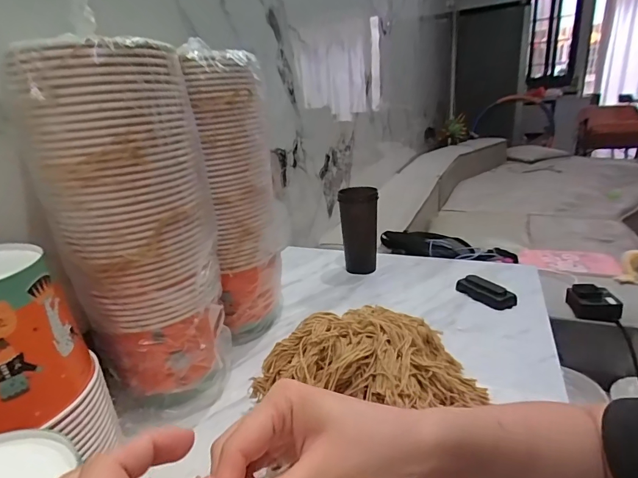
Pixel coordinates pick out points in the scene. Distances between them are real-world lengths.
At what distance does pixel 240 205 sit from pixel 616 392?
2.545 feet

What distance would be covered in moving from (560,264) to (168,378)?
42.40 inches

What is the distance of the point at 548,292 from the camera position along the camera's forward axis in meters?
0.945

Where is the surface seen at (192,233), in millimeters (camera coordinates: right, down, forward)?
(-154, -7, 469)

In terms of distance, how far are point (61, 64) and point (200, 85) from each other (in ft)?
0.571

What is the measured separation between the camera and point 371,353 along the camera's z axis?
400 mm

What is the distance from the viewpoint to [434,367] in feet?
1.337

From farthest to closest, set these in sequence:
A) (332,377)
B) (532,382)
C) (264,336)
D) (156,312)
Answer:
(264,336), (532,382), (156,312), (332,377)

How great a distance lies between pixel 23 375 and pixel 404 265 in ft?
2.345

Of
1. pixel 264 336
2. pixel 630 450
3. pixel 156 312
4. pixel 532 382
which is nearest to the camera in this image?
pixel 630 450

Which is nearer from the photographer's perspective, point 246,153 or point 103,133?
point 103,133

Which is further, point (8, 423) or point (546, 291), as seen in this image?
point (546, 291)

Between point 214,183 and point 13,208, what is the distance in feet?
0.777

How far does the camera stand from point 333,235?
120.7 cm

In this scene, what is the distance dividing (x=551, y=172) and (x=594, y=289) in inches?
81.10

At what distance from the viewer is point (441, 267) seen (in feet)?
2.791

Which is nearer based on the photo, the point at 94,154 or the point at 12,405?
the point at 12,405

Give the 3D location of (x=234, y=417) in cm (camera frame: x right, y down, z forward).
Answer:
(-10.7, 22.6, 48.6)

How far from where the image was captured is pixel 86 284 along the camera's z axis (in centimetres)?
43.1

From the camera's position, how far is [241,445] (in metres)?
0.214

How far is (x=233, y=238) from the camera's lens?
0.587 m

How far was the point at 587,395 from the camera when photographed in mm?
706

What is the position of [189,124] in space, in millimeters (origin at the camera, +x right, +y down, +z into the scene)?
(-157, -139, 469)
